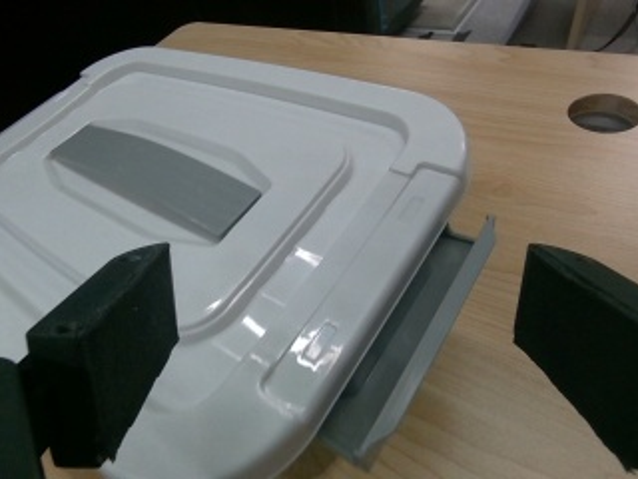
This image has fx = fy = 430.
[request] What distance separates the surface at column 611, row 432 from the surface at column 583, row 354 in inches? Answer in a sentence.
[reply] A straight line from the surface at column 611, row 432 to the surface at column 583, row 354 would be 0.5 inches long.
[request] So how far away from us is the surface at column 585, row 230 in this picture in inches? Answer in a sentence.
[reply] The distance from the camera to the surface at column 585, row 230 comes out to 10.9 inches.
[request] Could you estimate how far the surface at column 583, row 354 is from the camera in inches? Answer in a sentence.
[reply] The surface at column 583, row 354 has a depth from the camera of 3.0 inches.
[request] Figure out whether the surface at column 611, row 432 or the surface at column 465, row 418 is nearer the camera. Answer in a sentence.
[reply] For the surface at column 465, row 418 versus the surface at column 611, row 432, closer to the camera is the surface at column 611, row 432.
